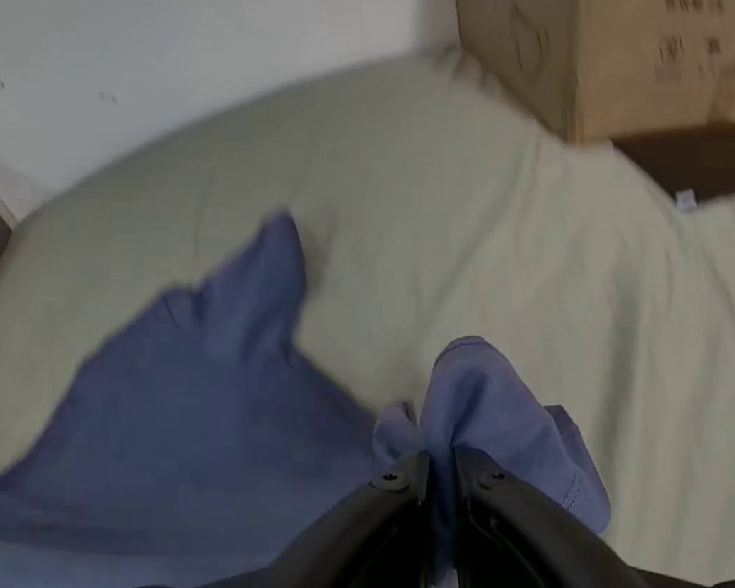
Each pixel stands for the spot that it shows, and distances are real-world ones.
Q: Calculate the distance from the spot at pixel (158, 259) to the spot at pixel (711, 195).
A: 68.7 centimetres.
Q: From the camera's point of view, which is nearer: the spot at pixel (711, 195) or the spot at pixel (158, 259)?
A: The spot at pixel (711, 195).
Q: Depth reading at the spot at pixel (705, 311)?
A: 26.2 centimetres.
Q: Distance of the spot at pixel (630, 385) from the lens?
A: 24.9 centimetres.
